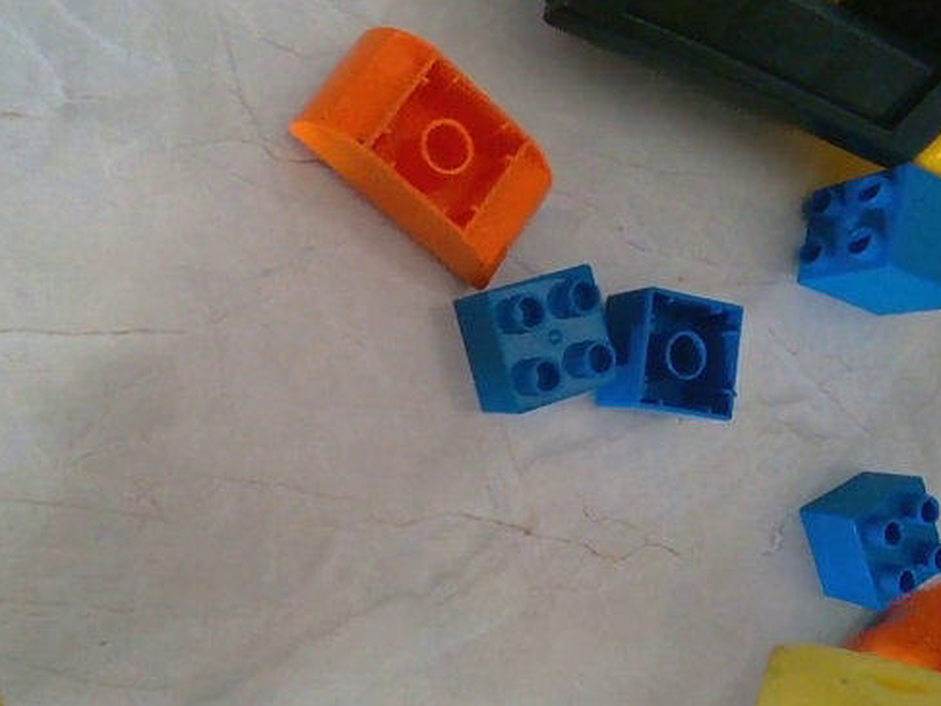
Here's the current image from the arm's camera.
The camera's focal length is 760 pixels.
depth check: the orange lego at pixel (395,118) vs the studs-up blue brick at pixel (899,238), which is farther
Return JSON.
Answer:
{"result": "studs-up blue brick"}
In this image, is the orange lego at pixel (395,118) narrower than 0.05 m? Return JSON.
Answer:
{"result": true}
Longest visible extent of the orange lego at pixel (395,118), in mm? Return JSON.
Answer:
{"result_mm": 57}
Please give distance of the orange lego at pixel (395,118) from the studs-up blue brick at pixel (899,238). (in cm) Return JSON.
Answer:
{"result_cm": 14.9}
